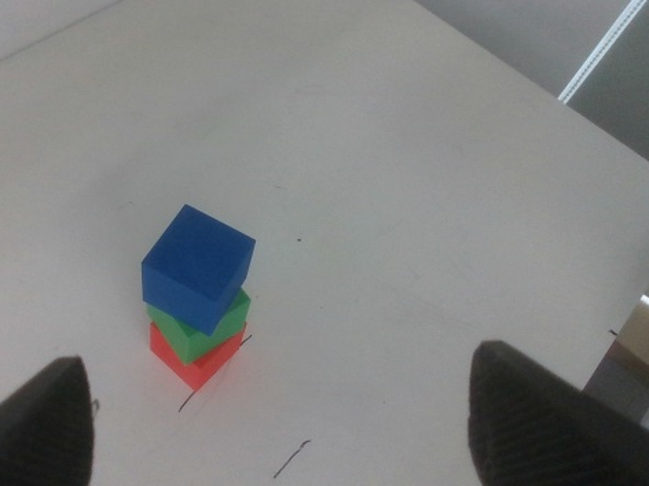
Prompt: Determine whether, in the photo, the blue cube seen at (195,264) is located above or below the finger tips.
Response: above

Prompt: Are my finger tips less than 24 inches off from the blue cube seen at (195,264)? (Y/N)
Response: Y

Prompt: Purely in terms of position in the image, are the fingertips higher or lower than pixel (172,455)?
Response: higher

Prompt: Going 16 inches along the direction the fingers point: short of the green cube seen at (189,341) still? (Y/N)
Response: N

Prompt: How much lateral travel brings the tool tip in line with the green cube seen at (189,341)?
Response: left 2.1 inches

